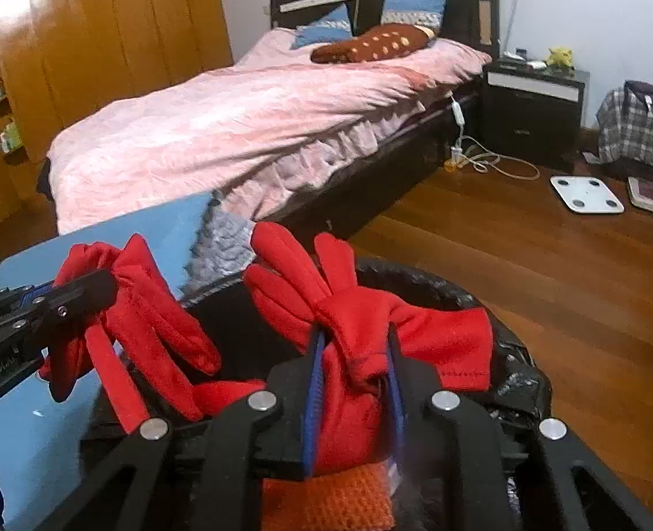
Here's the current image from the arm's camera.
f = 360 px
Question: How far do you reckon the surface at (341, 391) is from the surface at (521, 249)?
Answer: Around 44.7 inches

Question: How far do you reckon the surface at (576, 364) is from the surface at (140, 67)?
Answer: Around 144.2 inches

Question: How far do you reckon the surface at (524, 75) is from the surface at (460, 243)?
Answer: Around 35.2 inches

Question: Which one is farther, camera-wise: the surface at (521, 249) or the surface at (341, 391)?
Answer: The surface at (521, 249)

Question: Work out how far the surface at (460, 243) is from the camera's viewpoint.
Answer: Around 44.4 inches

Question: Tell me if the surface at (545, 170) is beyond 79 inches from the camera. Answer yes or no.
Answer: No

